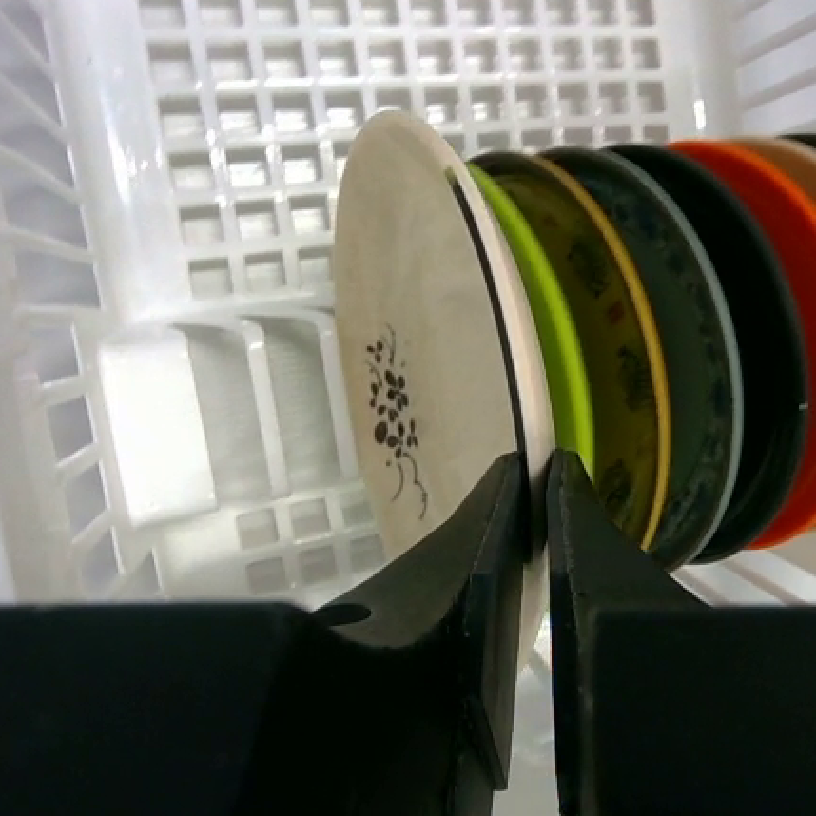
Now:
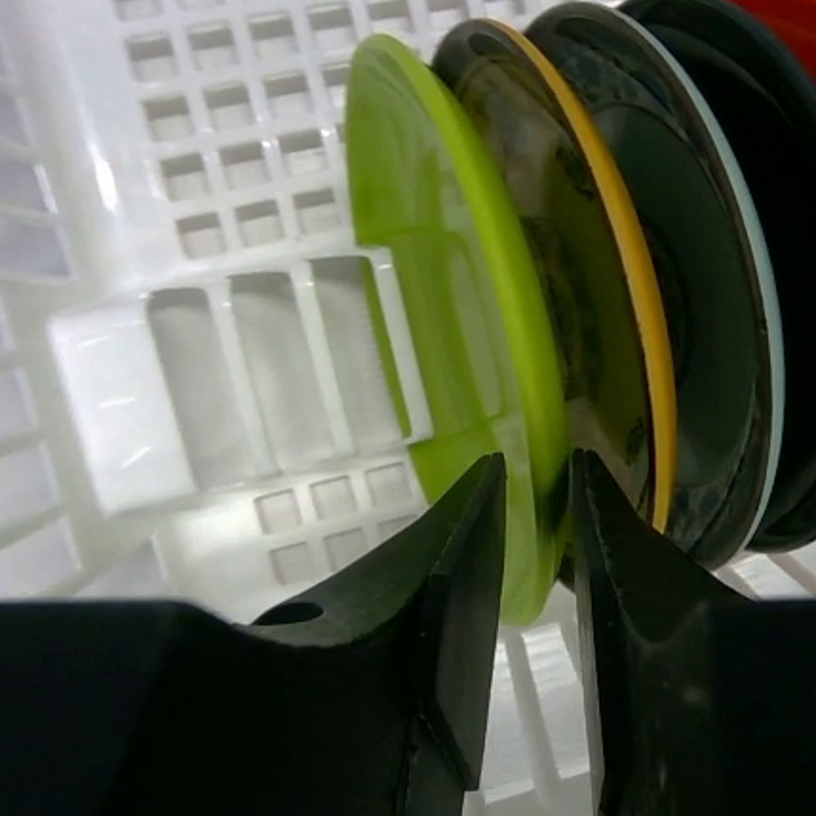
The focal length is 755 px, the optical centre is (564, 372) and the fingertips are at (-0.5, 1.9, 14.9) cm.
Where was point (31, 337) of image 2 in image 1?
[89, 363]
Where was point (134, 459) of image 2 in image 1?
[166, 476]
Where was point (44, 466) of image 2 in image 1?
[101, 479]
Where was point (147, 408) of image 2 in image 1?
[182, 430]
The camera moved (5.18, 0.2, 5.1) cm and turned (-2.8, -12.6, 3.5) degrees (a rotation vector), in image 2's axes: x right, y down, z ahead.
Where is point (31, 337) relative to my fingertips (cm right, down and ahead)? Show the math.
Match in image 1: (89, 363)
Lens distortion: small
Corrected for the turn = (89, 363) rotated by (2.8, 12.6, -3.5) degrees = (294, 350)
Shift in x = 294 - 31 = 263 px
Pixels from centre = 294 - 564 = -270 px
Depth = (focal length * move right - pixels from centre * move ahead) / shift = (755 * 5.18 - (-270) * 5.1) / 263 = (3910.9 - (-1377)) / 263 = 5287.9 / 263 = 20.1 cm
Right of the camera ~ -14.4 cm
Down from the camera ~ -0.9 cm
Offset = (right, down, depth) - fingertips = (-14.4, -0.9, 20.1) - (-0.5, 1.9, 14.9) = (-13.9, -2.8, 5.2) cm
Is that point where the fingertips would close? no
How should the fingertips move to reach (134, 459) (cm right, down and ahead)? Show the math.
Match in image 1: (166, 476)
Lens distortion: small
Corrected for the turn = (166, 476) rotated by (2.8, 12.6, -3.5) degrees = (366, 449)
Shift in x = 366 - 134 = 232 px
Pixels from centre = 366 - 564 = -198 px
Depth = (focal length * move right - pixels from centre * move ahead) / shift = (755 * 5.18 - (-198) * 5.1) / 232 = (3910.9 - (-1009.8)) / 232 = 4920.7 / 232 = 21.2 cm
Right of the camera = (x - centre x) * depth / focal length = (134 - 564) * 21.2 / 755 = -12.1 cm
Down from the camera = (y - centre y) * depth / focal length = (459 - 372) * 21.2 / 755 = 2.4 cm
Offset = (right, down, depth) - fingertips = (-12.1, 2.4, 21.2) - (-0.5, 1.9, 14.9) = (-11.6, 0.5, 6.3) cm
Is that point where the fingertips would close? no
